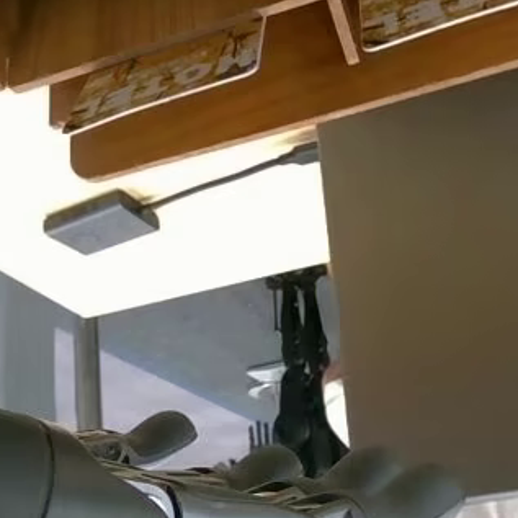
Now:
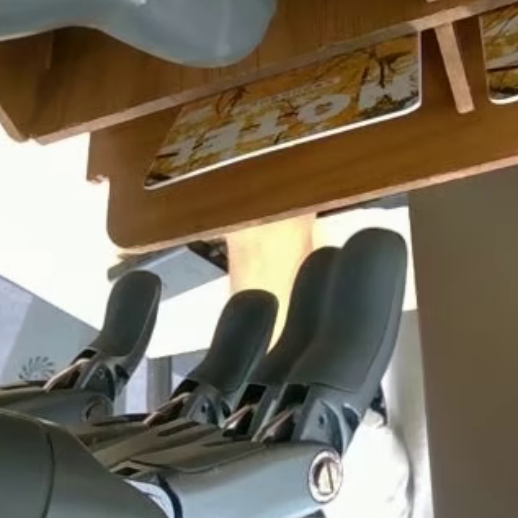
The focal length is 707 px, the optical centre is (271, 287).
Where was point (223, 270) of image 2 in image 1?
[150, 226]
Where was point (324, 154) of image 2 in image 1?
[246, 99]
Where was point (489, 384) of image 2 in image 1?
[388, 300]
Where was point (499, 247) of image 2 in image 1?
[396, 189]
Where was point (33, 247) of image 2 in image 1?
out of view
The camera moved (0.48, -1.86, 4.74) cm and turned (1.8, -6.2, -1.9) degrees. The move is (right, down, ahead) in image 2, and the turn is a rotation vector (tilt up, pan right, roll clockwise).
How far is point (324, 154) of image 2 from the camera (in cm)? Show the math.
In image 1: (246, 99)
Lens distortion: small
With the camera's turn undone = (246, 99) rotated by (-1.8, 6.2, 1.9) degrees = (328, 123)
Shift in y = 123 - 154 = -31 px
Pixels from centre = 123 - 287 = -164 px
Depth = (focal length × move down - pixels from centre × move ahead) / shift = (707 × (-1.86) - (-164) × 4.74) / (-31) = (-1315.02 - (-777.36)) / (-31) = -537.66 / (-31) = 17.3 cm
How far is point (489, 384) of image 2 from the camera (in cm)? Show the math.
In image 1: (388, 300)
Lens distortion: small
With the camera's turn undone = (388, 300) rotated by (-1.8, 6.2, 1.9) degrees = (468, 328)
Shift in y = 328 - 384 = -56 px
Pixels from centre = 328 - 287 = 41 px
Depth = (focal length × move down - pixels from centre × move ahead) / shift = (707 × (-1.86) - 41 × 4.74) / (-56) = (-1315.02 - 194.34) / (-56) = -1509.36 / (-56) = 27.0 cm
